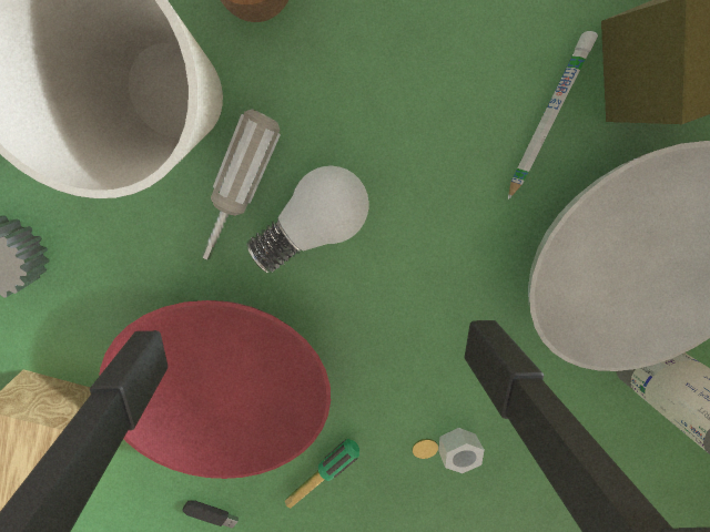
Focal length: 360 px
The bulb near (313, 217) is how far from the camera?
7.6 inches.
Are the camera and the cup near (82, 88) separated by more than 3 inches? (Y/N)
Y.
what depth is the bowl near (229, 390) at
11.0 inches.
